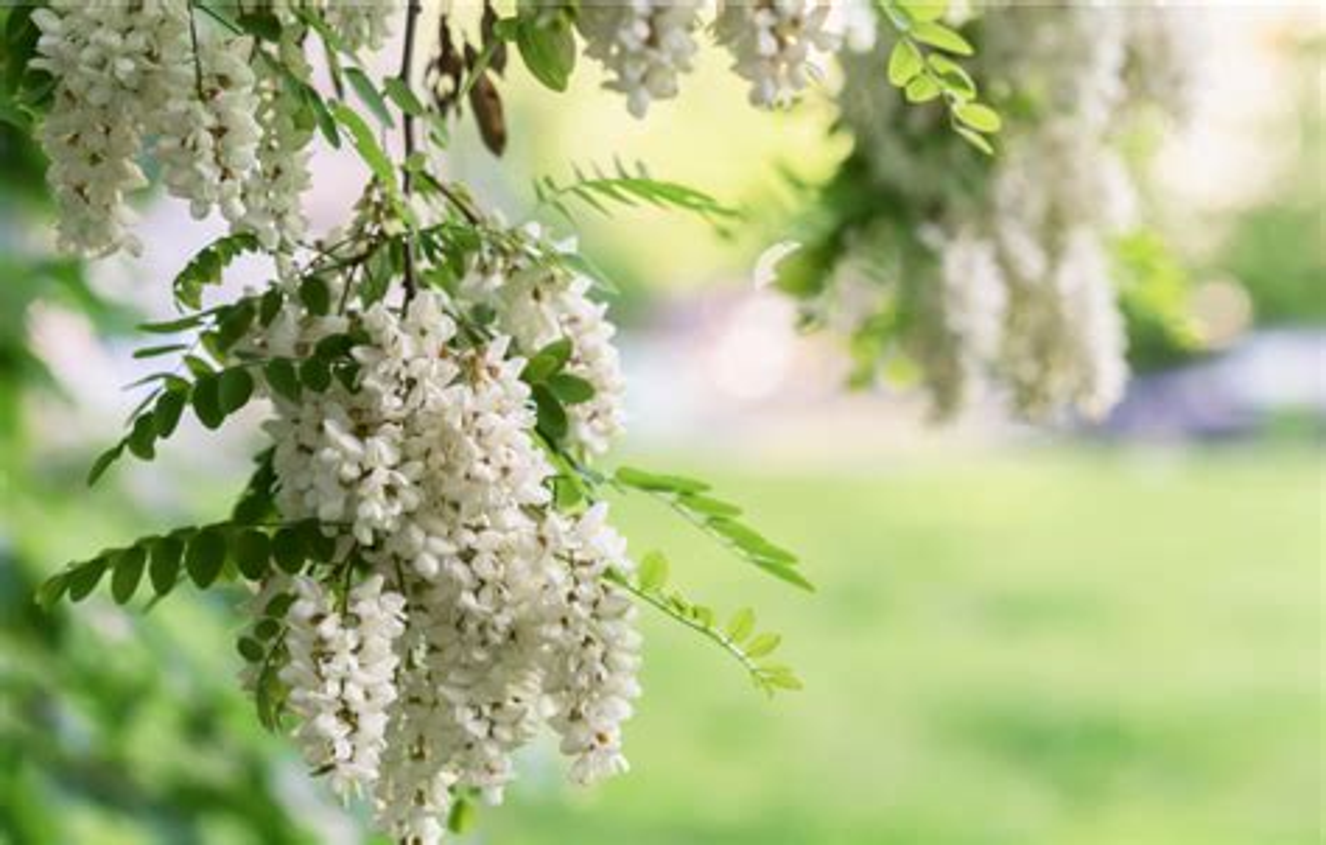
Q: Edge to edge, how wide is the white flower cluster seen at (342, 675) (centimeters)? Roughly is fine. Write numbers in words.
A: six centimetres
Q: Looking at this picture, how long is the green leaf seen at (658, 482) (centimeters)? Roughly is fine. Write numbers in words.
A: five centimetres
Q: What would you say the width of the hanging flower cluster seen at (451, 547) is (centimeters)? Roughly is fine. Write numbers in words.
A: eighteen centimetres
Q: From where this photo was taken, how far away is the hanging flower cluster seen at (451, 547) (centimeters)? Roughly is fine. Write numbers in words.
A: one hundred seventy-four centimetres
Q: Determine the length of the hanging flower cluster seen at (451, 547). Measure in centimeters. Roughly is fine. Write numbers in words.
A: twenty-nine centimetres
